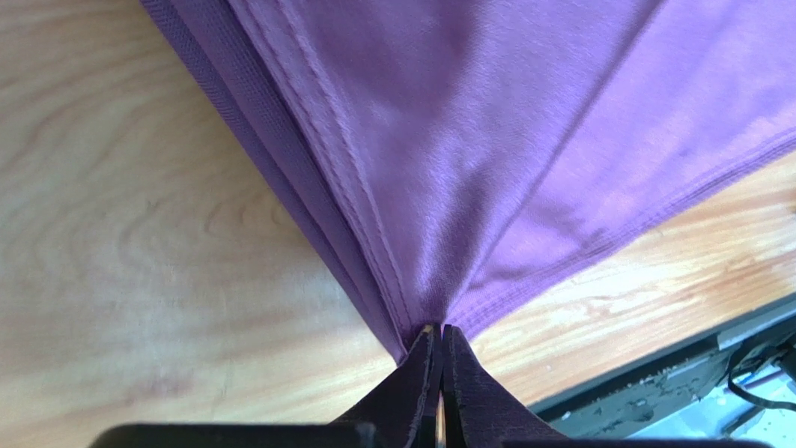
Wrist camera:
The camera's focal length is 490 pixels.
**Question:** how far r the fingers from the cloth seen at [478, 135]
Report lengths in cm. Number only.
**Answer:** 6.2

